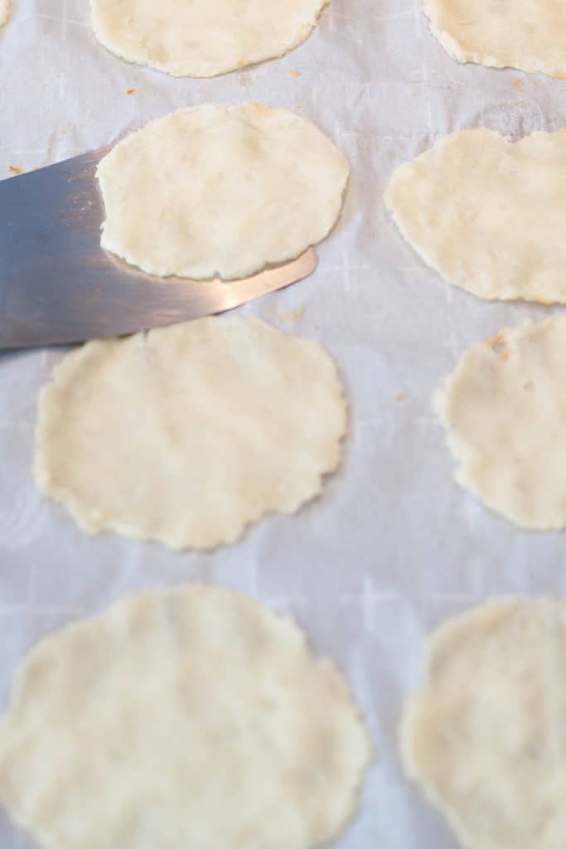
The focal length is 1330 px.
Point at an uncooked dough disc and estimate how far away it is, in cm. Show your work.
Position in the image: (190, 431)
Edges: (37, 454), (345, 405)
Apparent size = sqrt((345 - 37)**2 + (454 - 405)**2) = 312 px
Physical size ~ 8.3 cm
Depth = focal length * physical size / apparent size = 1330 * 8.3 / 312 = 35.4 cm
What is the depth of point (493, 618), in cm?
32.9
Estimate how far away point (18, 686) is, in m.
0.32
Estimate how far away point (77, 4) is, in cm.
43.8
